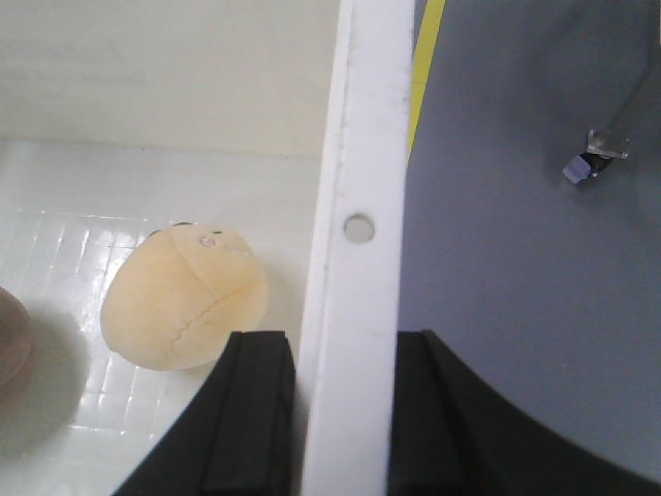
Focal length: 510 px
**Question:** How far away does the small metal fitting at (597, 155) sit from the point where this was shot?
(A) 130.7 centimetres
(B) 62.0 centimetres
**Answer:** A

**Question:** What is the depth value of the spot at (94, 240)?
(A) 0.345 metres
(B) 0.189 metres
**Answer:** A

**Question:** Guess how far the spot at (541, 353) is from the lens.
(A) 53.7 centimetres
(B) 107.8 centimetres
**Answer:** B

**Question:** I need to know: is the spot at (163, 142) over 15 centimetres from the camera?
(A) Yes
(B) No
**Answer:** A

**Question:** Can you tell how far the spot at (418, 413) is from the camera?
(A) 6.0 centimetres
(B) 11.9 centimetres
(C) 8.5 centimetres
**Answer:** C

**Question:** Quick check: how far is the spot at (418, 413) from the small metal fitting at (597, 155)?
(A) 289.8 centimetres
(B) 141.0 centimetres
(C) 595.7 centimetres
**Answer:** B

